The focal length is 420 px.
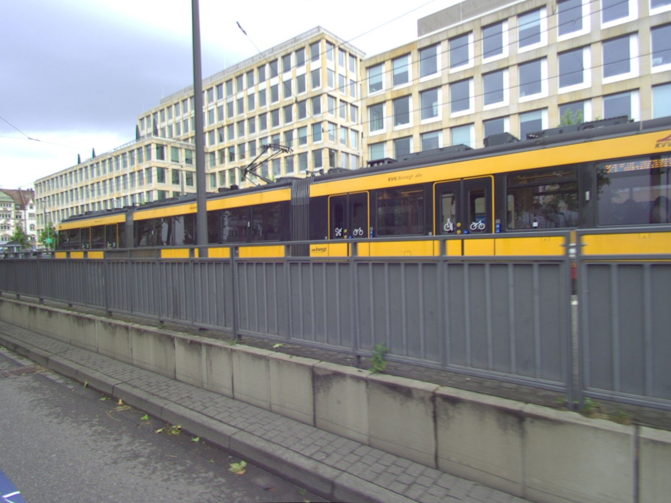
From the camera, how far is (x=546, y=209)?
965 centimetres

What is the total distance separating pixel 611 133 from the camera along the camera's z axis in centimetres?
887

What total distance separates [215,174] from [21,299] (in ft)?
225

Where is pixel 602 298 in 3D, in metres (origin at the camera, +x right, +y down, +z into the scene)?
(1.35, 0.23, 2.22)

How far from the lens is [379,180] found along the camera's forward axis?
39.7ft

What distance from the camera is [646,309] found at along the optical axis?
2.13 metres

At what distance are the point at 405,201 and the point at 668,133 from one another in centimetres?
656

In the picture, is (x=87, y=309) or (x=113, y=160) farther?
(x=113, y=160)

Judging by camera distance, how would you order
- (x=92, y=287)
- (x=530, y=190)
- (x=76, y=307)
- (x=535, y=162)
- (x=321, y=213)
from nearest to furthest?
(x=92, y=287) → (x=76, y=307) → (x=535, y=162) → (x=530, y=190) → (x=321, y=213)

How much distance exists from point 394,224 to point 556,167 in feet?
19.7

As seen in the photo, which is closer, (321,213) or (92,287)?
(92,287)

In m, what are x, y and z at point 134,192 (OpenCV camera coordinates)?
(-34.56, -9.88, 69.94)

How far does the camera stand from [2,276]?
8867 millimetres

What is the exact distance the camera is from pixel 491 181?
1012 centimetres

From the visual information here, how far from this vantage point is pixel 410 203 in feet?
46.3

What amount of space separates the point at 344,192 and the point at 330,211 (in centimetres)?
75

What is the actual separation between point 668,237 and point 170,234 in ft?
69.3

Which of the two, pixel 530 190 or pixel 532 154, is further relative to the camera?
pixel 530 190

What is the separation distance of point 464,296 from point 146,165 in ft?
245

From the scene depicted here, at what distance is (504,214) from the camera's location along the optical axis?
10.0 metres

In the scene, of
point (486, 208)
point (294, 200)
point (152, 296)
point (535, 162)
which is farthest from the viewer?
point (294, 200)

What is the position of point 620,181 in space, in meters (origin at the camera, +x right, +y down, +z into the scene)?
(6.98, -1.68, 10.76)

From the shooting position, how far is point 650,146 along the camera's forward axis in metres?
8.45
